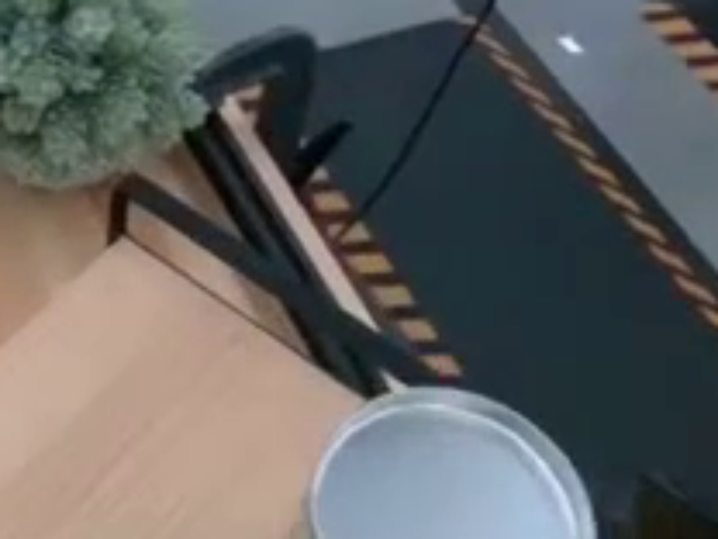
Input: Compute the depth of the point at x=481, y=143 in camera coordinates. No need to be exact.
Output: Around 1.9 m.
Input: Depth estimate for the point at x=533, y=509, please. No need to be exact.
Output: 0.3 m from the camera.
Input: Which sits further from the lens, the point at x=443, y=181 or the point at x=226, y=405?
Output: The point at x=443, y=181.
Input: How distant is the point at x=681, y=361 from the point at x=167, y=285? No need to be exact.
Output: About 1.4 m, straight-line.
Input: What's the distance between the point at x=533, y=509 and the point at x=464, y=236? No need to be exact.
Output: Roughly 1.5 m.
